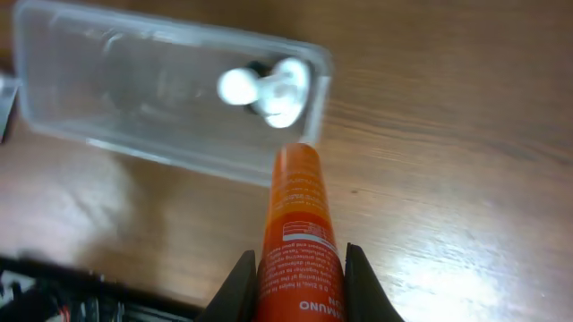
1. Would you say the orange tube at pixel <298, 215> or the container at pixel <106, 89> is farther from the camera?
the container
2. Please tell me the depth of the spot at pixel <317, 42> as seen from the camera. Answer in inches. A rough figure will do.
13 in
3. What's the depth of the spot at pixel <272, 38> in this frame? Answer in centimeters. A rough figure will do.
34 cm
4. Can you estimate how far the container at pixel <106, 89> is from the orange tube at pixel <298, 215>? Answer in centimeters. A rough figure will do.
41 cm
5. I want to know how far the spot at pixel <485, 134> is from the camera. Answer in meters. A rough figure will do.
0.32 m
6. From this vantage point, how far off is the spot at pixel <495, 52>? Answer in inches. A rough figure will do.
12 in
